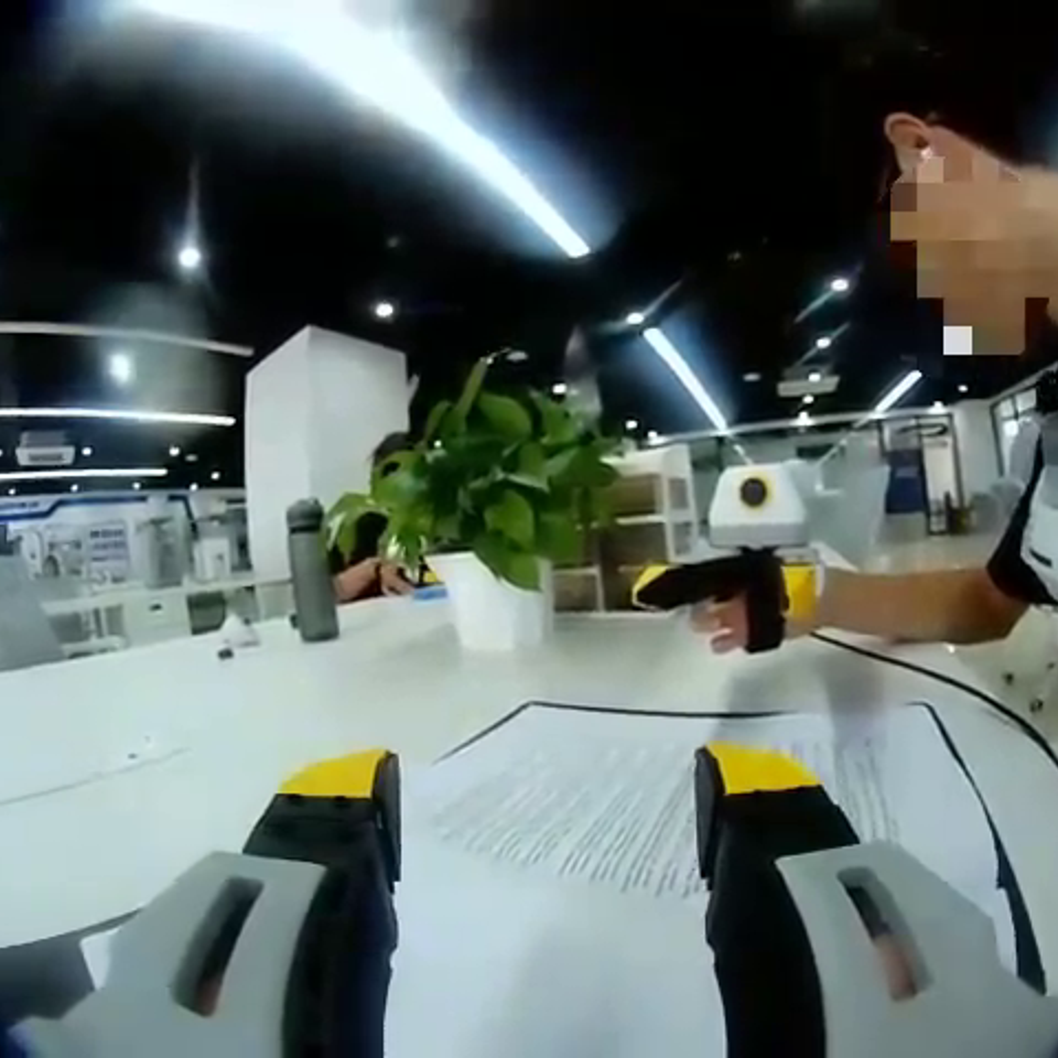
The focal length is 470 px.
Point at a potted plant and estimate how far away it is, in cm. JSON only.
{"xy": [492, 497], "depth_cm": 49.3}
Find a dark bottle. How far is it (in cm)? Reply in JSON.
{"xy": [316, 605], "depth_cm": 69.4}
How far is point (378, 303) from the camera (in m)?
3.158
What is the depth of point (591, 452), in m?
0.585
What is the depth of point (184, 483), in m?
4.577
